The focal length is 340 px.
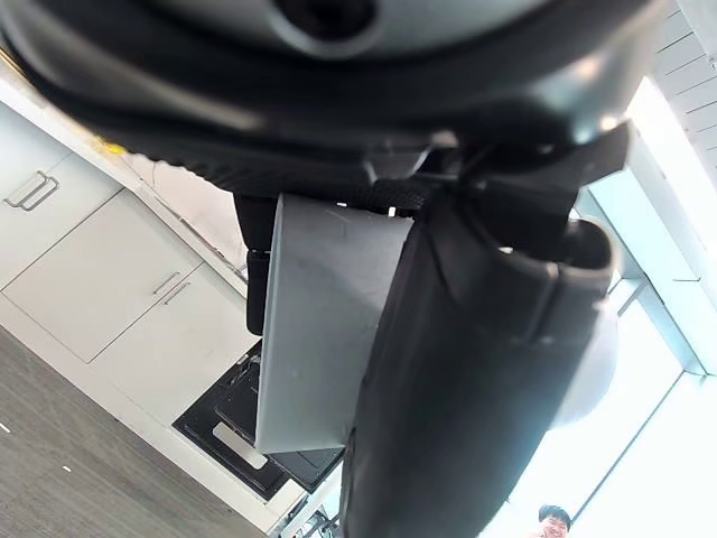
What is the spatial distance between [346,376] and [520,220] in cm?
5.7

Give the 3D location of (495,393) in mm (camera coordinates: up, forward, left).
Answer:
(-18, 54, -19)

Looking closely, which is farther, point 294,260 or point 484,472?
point 294,260

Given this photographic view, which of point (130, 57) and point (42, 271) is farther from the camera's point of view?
point (42, 271)

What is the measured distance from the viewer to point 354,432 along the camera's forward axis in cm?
8.1

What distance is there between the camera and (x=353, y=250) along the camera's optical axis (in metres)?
0.091

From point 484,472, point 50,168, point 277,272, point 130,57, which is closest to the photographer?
point 130,57

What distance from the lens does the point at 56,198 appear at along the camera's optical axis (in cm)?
106.1

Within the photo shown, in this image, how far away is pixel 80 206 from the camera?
3.843 ft

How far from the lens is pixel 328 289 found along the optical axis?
8.7 centimetres

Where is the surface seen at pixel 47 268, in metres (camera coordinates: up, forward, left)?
(0.056, 1.279, 1.248)

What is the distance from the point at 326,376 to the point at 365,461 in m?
0.025

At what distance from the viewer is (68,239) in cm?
124.5

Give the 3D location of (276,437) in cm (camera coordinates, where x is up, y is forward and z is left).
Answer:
(-4.4, 9.6, 2.8)

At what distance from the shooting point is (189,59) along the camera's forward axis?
0.127 feet

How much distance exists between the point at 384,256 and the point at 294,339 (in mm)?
33

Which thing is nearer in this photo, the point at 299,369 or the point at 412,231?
the point at 412,231

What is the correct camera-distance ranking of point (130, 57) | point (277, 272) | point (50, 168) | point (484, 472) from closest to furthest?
point (130, 57) < point (484, 472) < point (277, 272) < point (50, 168)

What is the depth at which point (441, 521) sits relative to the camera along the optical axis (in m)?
0.065

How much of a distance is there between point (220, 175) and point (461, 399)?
63mm

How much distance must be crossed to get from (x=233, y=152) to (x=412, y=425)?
2.09 inches

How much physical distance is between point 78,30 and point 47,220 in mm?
1498

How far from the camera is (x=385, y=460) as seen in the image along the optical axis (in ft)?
0.215
